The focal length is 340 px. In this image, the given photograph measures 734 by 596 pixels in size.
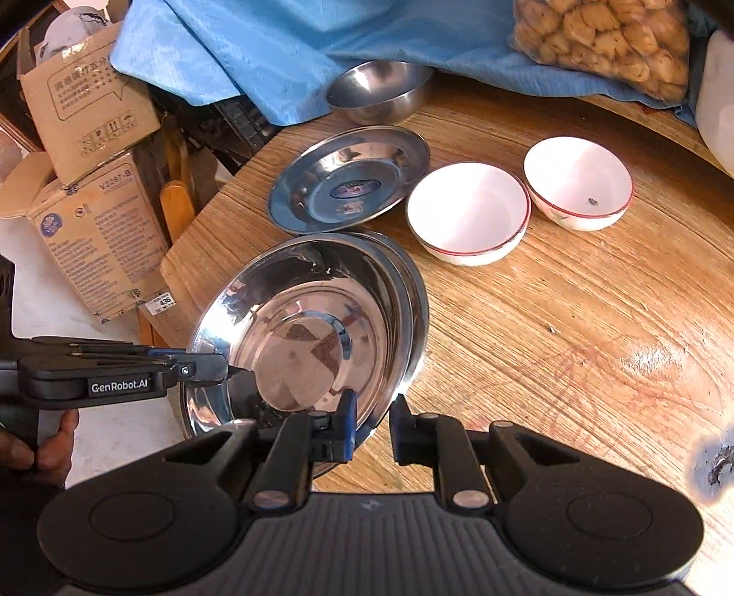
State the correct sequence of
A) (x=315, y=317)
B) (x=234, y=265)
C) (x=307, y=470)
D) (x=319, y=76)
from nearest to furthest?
1. (x=307, y=470)
2. (x=315, y=317)
3. (x=234, y=265)
4. (x=319, y=76)

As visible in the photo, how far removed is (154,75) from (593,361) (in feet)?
1.605

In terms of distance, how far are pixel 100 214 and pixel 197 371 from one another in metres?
0.407

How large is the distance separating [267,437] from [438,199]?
0.673 feet

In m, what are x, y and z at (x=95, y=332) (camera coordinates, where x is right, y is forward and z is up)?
(-1.199, 1.107, -0.060)

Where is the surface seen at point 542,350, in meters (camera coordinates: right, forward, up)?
(0.104, 0.189, -0.020)

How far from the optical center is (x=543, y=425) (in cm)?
17.1

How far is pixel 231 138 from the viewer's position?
54.2 cm

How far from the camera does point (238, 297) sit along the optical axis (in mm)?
219

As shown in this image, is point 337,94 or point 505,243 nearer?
point 505,243

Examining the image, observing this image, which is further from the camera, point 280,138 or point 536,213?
point 280,138

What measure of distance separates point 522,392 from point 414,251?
5.10 inches

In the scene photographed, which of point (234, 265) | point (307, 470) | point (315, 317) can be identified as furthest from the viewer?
point (234, 265)

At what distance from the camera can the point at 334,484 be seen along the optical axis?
0.200 metres

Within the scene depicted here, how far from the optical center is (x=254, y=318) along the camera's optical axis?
22.2 cm

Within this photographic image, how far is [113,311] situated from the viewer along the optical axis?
504 mm

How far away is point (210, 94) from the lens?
0.307 meters

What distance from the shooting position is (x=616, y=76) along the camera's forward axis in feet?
0.506

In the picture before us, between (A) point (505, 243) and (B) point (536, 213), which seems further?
(B) point (536, 213)

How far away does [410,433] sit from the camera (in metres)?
0.096

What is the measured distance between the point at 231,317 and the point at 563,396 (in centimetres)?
21.8

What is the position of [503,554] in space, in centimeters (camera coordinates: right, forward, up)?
(2.0, 4.0, -3.7)

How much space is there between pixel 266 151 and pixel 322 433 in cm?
41.4
